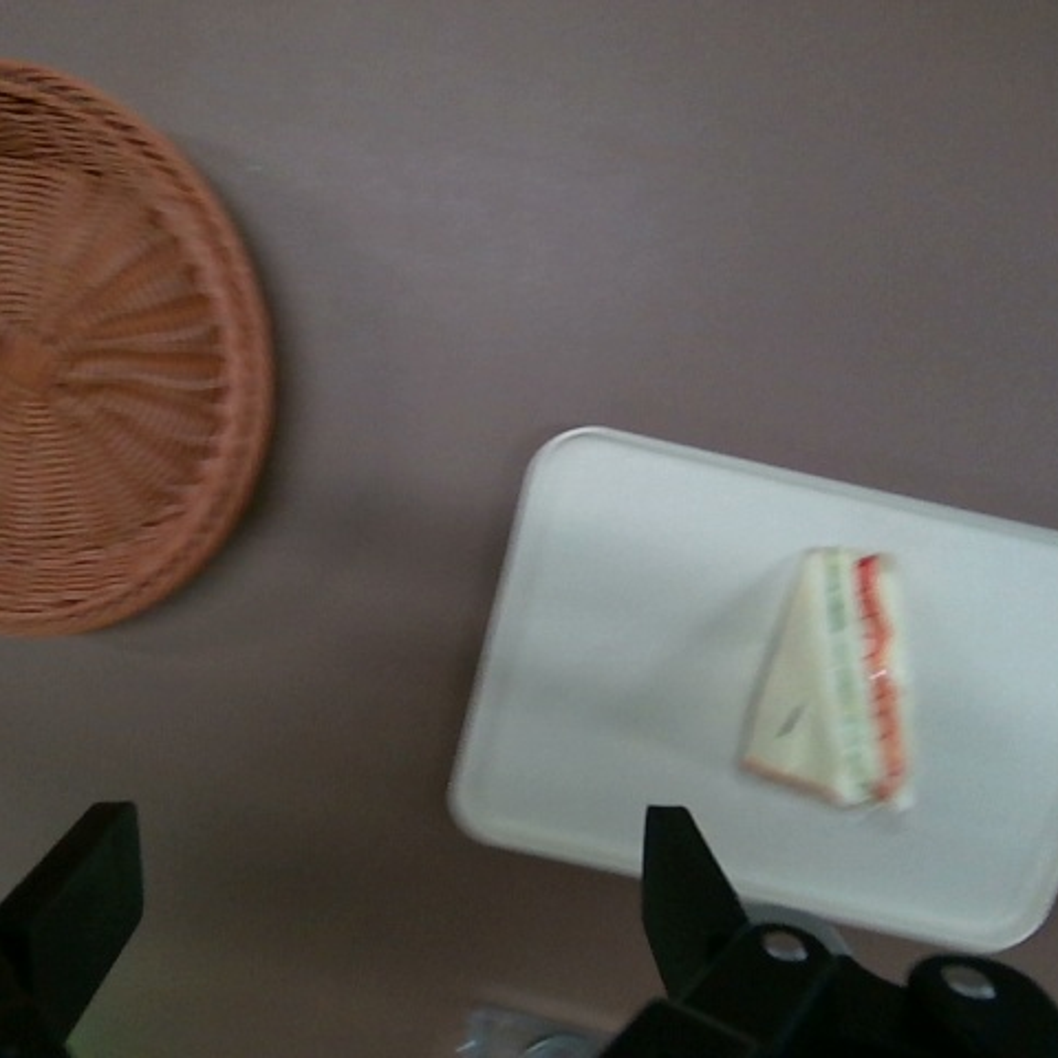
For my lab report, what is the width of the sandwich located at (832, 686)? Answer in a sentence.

A grasp on the sandwich located at (832, 686) requires a jaw opening of about 8.3 centimetres.

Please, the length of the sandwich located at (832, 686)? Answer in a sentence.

Lengthwise, the sandwich located at (832, 686) comes in at around 14.2 centimetres.

